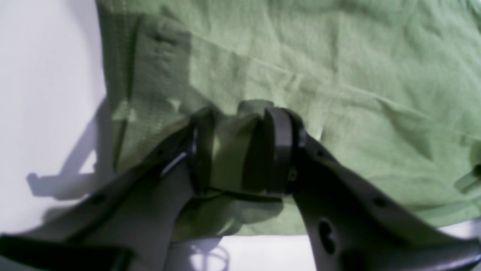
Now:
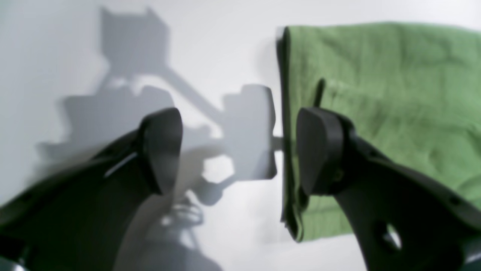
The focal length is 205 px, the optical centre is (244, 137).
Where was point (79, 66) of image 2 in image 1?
out of view
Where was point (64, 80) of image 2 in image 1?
out of view
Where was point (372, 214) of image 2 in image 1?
on the gripper
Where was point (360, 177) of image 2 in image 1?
on the gripper
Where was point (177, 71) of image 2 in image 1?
out of view
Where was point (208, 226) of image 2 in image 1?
out of view
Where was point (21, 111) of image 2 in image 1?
out of view
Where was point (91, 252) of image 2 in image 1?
on the gripper
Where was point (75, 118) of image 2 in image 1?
out of view
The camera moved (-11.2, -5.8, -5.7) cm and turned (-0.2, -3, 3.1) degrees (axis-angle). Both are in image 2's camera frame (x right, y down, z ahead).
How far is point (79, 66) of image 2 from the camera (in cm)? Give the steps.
Match in image 1: out of view, so can't triangulate
Depth by eye ≈ 14.7 cm
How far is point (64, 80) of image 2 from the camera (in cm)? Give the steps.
Match in image 1: out of view, so can't triangulate
Depth by eye ≈ 14.7 cm
